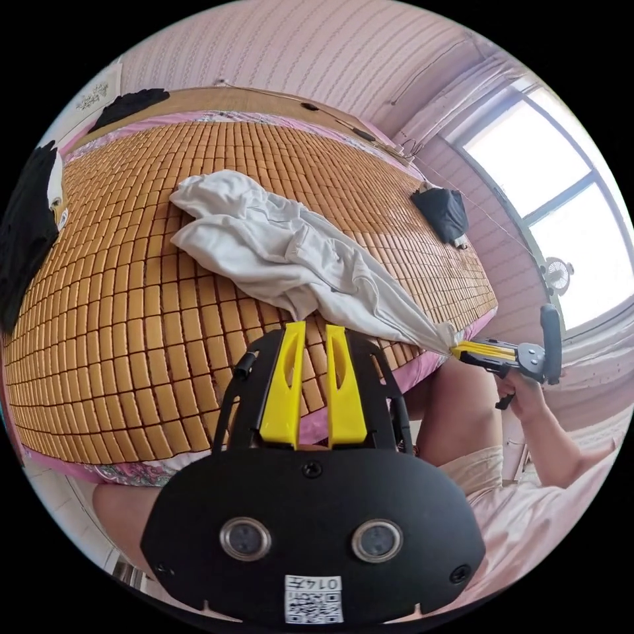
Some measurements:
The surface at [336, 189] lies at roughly 36.9 cm from the camera.
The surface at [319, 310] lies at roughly 23.6 cm from the camera.
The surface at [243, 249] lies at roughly 19.5 cm from the camera.
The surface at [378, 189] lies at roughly 46.7 cm from the camera.
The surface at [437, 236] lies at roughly 53.8 cm from the camera.
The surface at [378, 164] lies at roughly 56.7 cm from the camera.
